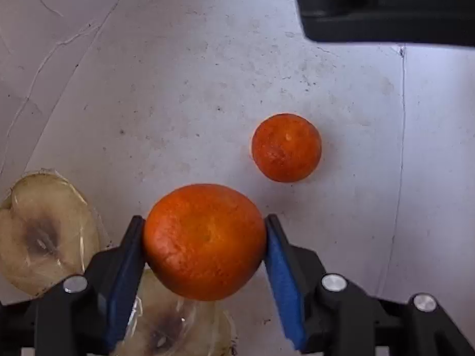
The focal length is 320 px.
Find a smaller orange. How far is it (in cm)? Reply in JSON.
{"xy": [287, 148], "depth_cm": 15.5}
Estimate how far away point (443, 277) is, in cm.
11.8
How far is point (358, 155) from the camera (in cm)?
19.1
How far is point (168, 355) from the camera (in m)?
0.118
